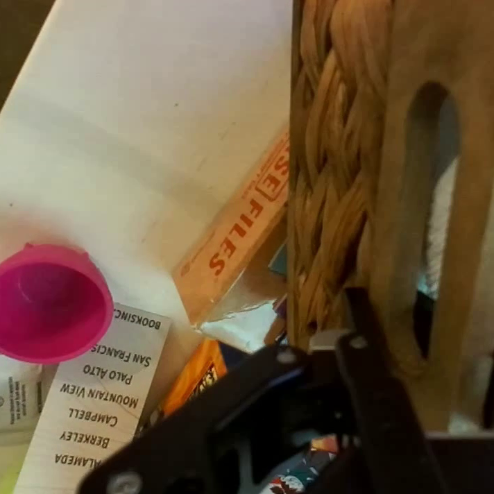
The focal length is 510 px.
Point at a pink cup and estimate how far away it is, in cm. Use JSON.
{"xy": [44, 304], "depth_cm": 26.7}
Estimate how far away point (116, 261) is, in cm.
27.4
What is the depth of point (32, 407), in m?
0.30
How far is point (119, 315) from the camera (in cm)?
28.6
